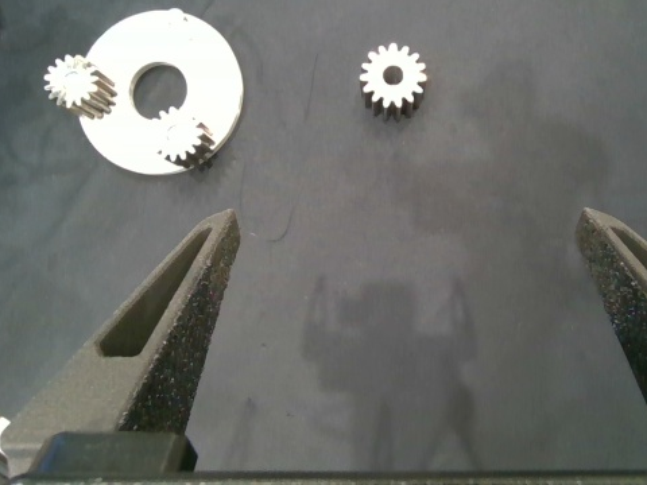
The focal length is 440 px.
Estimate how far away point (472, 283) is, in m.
0.344
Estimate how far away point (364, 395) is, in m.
0.341
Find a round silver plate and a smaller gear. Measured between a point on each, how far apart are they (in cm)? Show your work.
Round silver plate: pixel (162, 38), depth ~ 35.7 cm
Smaller gear: pixel (81, 89), depth ~ 33.0 cm
Gap in the image plane ~ 7.1 cm
Depth gap = 35.7 - 33.0 = 2.7 cm
Distance = sqrt(gap in the image plane**2 + depth gap**2) = sqrt(7.1**2 + 2.7**2) = 7.6 cm
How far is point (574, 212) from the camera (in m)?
0.345
